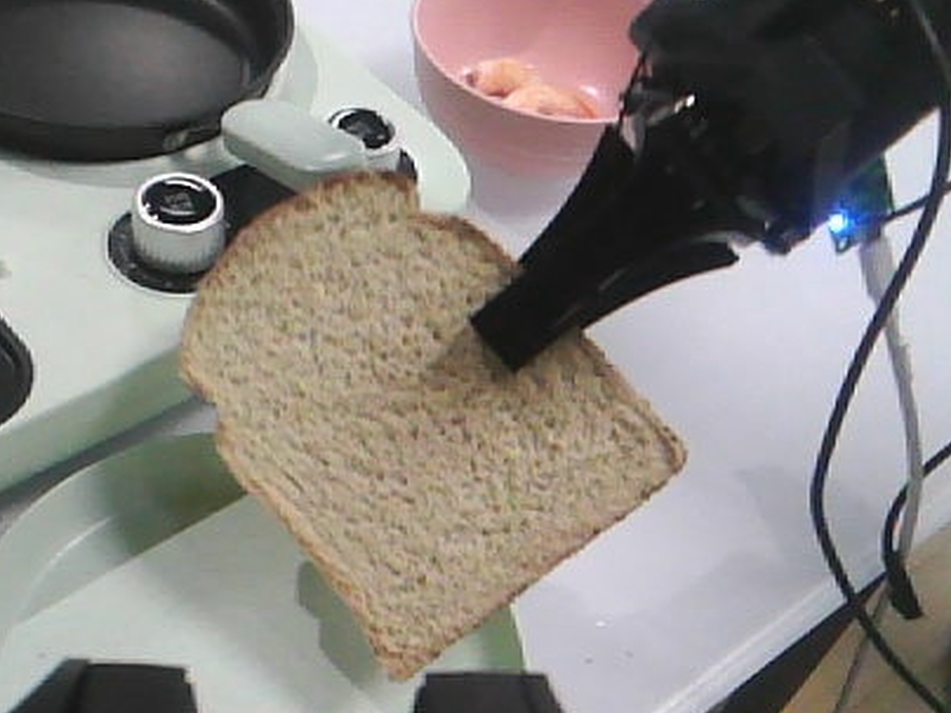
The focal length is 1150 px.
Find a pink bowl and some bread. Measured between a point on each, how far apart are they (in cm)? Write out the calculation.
Pink bowl: pixel (561, 22), depth ≈ 58.8 cm
Bread: pixel (436, 476), depth ≈ 33.5 cm
Difference across the image ≈ 24.8 cm
Depth difference = 58.8 - 33.5 = 25.3 cm
Straight-line distance = √(difference across the image² + depth difference²) = √(24.8² + 25.3²) = 35.4 cm
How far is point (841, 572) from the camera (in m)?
0.43
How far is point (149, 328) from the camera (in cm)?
39.8
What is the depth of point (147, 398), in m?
0.41
